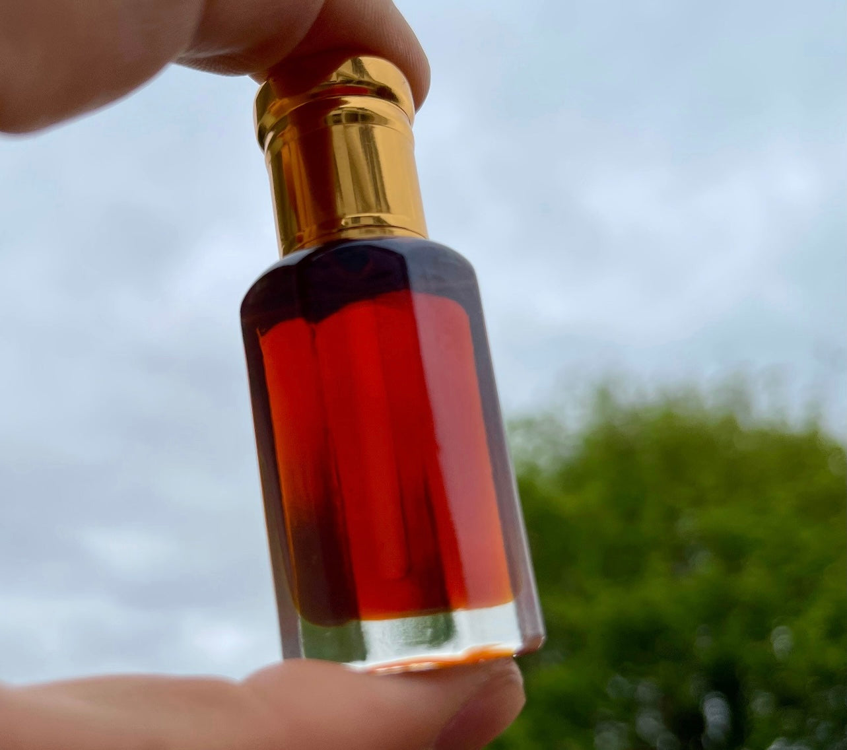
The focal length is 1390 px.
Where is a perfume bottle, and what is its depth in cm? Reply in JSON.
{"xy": [377, 396], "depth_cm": 13.4}
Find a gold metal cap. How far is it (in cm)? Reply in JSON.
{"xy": [340, 152], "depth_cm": 14.4}
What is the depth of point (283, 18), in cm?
14.4
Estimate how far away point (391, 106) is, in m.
0.148
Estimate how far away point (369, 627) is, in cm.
13.1
